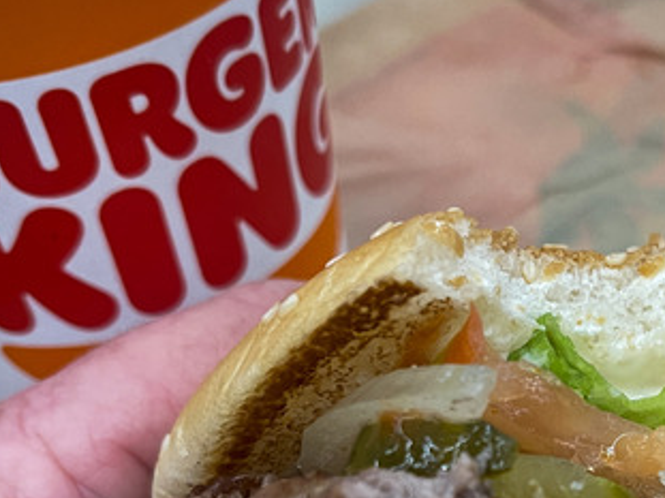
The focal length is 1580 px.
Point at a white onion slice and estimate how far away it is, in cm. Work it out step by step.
Pixel: (396, 400)
Endpoints: (298, 458), (492, 370)
Size in the image = sqrt((492 - 298)^2 + (458 - 370)^2) = 213 px
True size ≈ 2.2 cm
Depth = focal length * true size / size in the image = 1580 * 2.2 / 213 = 16.3 cm
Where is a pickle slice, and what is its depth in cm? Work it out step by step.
Pixel: (428, 445)
Endpoints: (351, 449), (516, 445)
Size in the image = sqrt((516 - 351)^2 + (449 - 445)^2) = 165 px
True size ≈ 1.6 cm
Depth = focal length * true size / size in the image = 1580 * 1.6 / 165 = 15.3 cm
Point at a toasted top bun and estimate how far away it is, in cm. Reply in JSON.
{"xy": [648, 302], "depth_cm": 17.6}
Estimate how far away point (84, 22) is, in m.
0.182
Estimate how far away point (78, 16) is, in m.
0.181
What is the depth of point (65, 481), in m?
0.207
